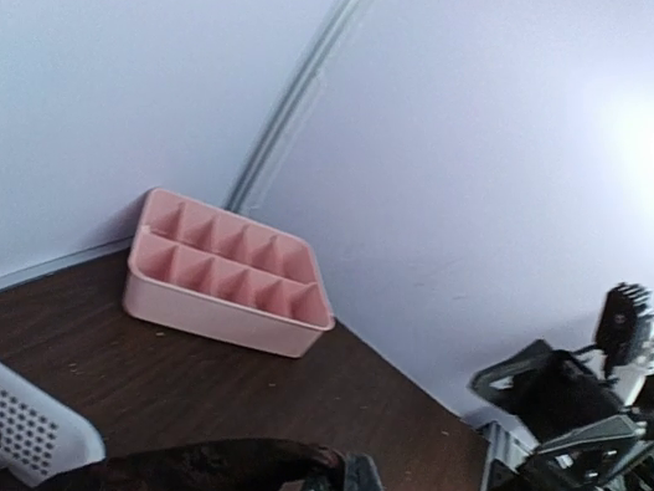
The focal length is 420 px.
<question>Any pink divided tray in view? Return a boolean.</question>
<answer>True</answer>
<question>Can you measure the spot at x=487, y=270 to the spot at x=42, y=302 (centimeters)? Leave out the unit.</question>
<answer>71.1</answer>
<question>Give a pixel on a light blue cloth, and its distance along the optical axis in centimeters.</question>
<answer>Not in this picture.</answer>
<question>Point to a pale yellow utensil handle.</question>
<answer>Not in frame.</answer>
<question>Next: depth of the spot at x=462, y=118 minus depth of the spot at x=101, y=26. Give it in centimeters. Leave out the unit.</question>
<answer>30.8</answer>
